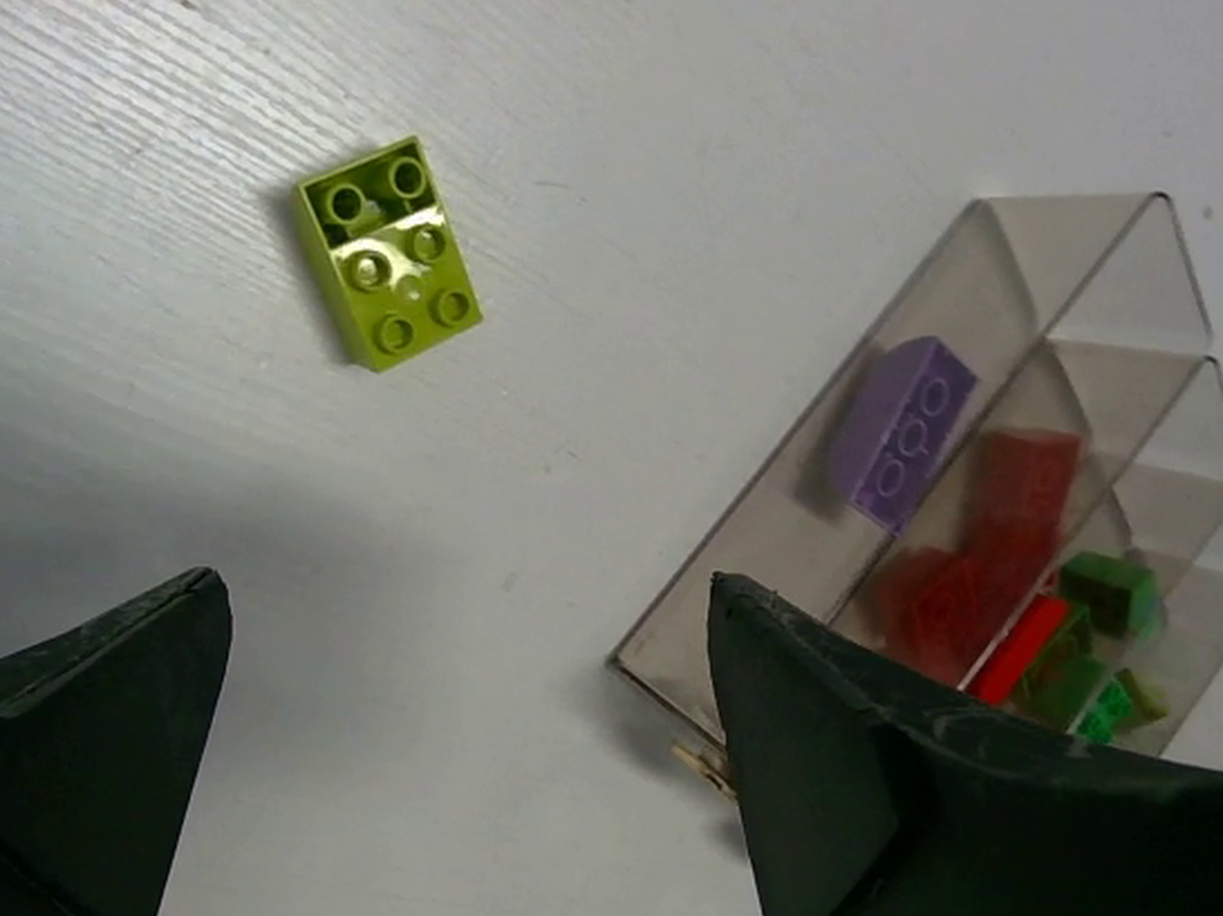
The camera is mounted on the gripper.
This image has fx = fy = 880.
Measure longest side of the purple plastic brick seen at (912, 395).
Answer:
0.063 m
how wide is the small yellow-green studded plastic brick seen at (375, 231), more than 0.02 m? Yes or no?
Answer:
yes
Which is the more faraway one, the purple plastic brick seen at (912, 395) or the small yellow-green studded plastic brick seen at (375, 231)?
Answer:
the purple plastic brick
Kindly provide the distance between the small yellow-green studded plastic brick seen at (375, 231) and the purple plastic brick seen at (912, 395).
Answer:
0.199 m
